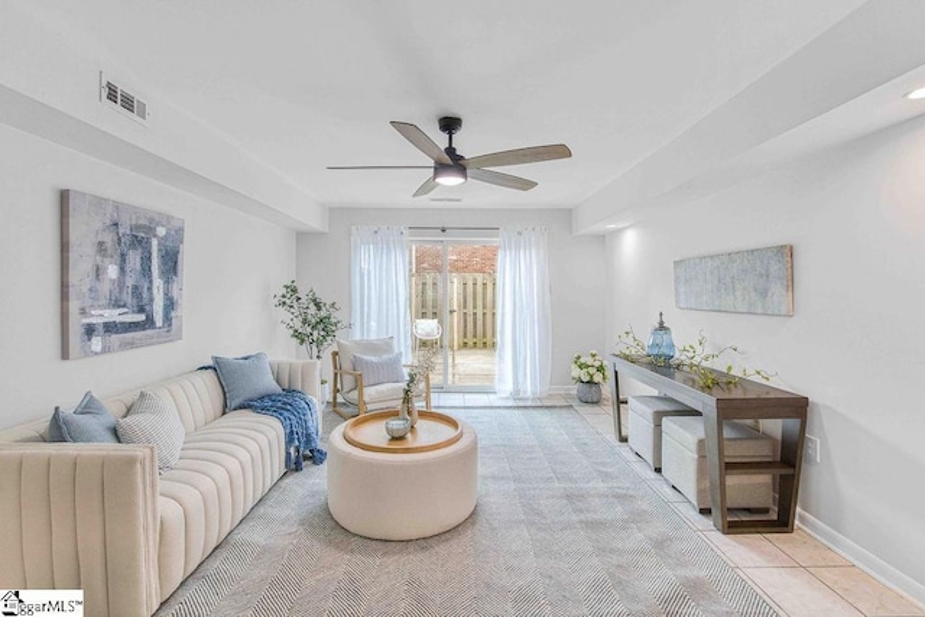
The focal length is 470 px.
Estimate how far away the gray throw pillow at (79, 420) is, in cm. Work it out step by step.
Edges: (49, 420), (116, 420)
Physical span: about 31.4 cm
Span in the image = 116 - 49 = 67 px
Distance from the camera = focal length * physical span / span in the image = 470 * 31.4 / 67 = 220.3 cm
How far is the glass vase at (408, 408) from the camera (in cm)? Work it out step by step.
Edges: (410, 393), (410, 428)
Physical span: about 23.7 cm
Span in the image = 428 - 393 = 35 px
Distance from the camera = focal length * physical span / span in the image = 470 * 23.7 / 35 = 318.3 cm
